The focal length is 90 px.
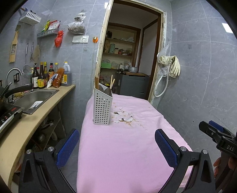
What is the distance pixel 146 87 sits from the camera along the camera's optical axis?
148.5cm

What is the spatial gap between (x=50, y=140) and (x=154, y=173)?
1.210m

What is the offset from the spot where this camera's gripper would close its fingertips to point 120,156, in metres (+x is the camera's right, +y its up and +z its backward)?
(0.013, -0.138, -0.135)

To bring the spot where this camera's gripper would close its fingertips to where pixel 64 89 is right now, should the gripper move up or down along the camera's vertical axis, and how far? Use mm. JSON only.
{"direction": "up", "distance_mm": 163}

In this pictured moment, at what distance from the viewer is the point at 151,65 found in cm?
143.3

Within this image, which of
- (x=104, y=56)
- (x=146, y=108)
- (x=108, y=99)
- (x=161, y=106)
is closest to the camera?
(x=108, y=99)

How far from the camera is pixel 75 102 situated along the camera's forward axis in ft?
3.295

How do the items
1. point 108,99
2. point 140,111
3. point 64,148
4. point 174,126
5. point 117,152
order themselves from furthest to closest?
point 174,126 → point 140,111 → point 108,99 → point 117,152 → point 64,148

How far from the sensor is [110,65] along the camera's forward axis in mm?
1971

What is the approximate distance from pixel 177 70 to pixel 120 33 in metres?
1.874

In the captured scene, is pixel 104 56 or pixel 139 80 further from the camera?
pixel 104 56

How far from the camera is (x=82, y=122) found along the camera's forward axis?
112.7cm

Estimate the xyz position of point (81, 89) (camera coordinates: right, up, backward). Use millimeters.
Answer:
(-393, 153, -958)

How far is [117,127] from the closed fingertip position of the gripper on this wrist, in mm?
283

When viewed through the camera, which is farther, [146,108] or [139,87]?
[139,87]

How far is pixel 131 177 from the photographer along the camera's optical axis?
194mm

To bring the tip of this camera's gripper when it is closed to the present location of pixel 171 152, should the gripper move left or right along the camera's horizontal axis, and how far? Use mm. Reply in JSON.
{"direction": "right", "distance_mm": 51}

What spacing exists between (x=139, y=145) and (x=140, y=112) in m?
0.287

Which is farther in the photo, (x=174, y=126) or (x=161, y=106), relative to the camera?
(x=161, y=106)

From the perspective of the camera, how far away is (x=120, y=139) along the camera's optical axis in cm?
33.8

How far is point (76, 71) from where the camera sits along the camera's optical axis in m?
0.865

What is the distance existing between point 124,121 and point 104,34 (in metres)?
0.892

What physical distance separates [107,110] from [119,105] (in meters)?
0.231

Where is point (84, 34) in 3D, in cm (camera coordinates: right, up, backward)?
(-34.3, 71.3, -70.3)

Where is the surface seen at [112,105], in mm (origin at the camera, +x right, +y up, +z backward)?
(-33, -16, -581)

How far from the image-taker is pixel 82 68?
865 mm

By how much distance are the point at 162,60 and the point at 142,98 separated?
2.658 feet
